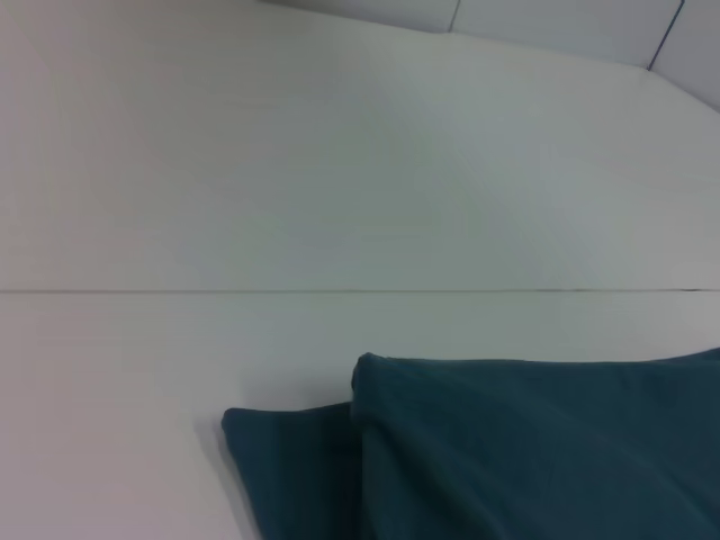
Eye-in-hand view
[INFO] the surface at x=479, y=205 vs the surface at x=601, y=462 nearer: The surface at x=601, y=462.
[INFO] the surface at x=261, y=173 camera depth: 49 cm.
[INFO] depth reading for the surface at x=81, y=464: 27 cm.
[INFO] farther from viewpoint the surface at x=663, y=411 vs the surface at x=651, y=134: The surface at x=651, y=134.
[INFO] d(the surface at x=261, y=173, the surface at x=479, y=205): 18 cm.
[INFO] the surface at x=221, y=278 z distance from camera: 38 cm.
